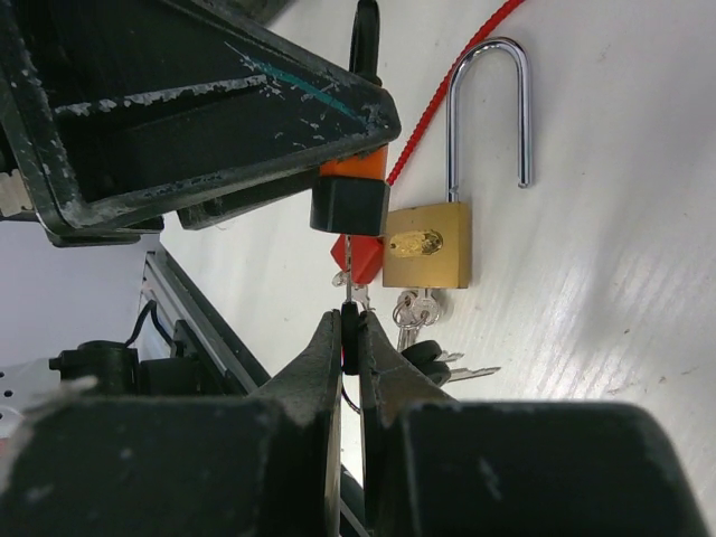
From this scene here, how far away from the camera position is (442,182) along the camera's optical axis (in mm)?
246

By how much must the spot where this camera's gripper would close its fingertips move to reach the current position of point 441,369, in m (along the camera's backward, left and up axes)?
(0.000, -0.030, -0.017)

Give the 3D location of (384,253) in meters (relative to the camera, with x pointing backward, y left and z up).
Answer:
(-0.261, -0.016, 0.010)

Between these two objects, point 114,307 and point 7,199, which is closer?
point 7,199

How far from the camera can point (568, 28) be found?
19.2cm

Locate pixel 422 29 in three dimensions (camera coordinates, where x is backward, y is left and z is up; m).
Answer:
(-0.261, -0.039, 0.144)

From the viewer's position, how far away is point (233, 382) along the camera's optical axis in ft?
1.444

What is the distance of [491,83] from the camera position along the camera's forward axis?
0.223 meters

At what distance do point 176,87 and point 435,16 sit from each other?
20.2 cm

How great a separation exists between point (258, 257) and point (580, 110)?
0.302 m

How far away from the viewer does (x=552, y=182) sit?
19.7cm

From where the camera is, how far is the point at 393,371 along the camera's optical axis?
92 millimetres

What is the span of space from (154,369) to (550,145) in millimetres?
430

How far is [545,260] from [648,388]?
65 mm

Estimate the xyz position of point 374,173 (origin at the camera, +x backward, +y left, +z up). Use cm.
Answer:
(-12.1, -0.5, 2.7)

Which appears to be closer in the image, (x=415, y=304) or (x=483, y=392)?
(x=483, y=392)

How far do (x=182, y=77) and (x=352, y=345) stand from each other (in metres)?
0.078

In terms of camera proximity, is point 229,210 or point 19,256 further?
point 19,256

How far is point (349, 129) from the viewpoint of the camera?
0.368 feet

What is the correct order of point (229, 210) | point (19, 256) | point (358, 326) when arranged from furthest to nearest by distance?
point (19, 256), point (229, 210), point (358, 326)

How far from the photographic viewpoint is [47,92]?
0.091 meters

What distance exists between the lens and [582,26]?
0.188 metres

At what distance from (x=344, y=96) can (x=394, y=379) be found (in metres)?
0.072

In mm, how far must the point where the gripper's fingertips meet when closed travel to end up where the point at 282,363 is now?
245

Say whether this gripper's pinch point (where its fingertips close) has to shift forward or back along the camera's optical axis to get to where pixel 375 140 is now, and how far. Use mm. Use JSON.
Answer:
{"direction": "back", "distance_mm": 36}

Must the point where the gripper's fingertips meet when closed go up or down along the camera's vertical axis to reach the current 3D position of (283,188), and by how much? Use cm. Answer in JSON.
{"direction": "up", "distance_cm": 4.6}

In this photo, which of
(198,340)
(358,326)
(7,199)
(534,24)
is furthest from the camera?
(198,340)
